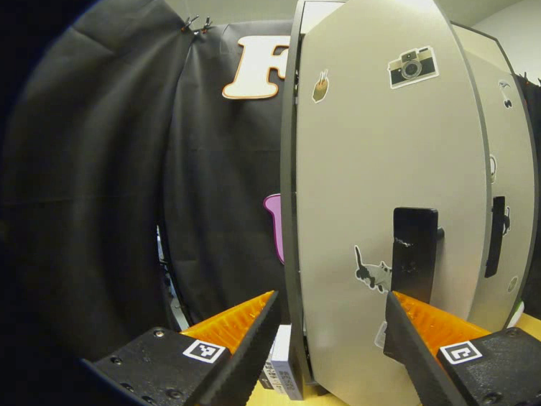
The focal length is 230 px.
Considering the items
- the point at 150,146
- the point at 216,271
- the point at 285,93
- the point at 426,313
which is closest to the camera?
the point at 426,313

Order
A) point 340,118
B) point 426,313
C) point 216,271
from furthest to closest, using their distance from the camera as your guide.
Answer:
point 216,271 → point 340,118 → point 426,313

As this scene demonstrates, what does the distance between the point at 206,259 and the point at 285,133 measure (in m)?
0.54

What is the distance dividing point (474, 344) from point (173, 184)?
0.72 m

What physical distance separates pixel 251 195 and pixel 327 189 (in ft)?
1.46

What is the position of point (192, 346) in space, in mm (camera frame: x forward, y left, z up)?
(77, 39, -68)

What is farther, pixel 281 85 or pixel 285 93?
pixel 281 85

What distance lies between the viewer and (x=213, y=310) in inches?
27.32

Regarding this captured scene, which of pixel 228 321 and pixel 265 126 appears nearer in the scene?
pixel 228 321

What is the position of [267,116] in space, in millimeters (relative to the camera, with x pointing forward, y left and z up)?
(644, 21, 290)

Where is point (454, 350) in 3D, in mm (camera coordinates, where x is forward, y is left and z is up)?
(51, -65, -70)

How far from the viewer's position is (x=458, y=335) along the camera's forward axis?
0.06 meters

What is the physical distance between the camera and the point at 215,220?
685mm

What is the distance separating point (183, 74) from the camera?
2.110ft

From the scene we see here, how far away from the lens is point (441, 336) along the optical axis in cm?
6.9

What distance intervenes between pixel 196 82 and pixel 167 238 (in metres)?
0.56

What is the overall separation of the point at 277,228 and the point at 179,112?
0.52 m

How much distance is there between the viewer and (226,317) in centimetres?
11.6

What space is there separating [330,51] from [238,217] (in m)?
0.55

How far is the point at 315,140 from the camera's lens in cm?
26.7

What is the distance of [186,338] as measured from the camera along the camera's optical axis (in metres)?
0.08

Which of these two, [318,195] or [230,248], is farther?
[230,248]

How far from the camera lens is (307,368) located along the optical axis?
0.33 meters
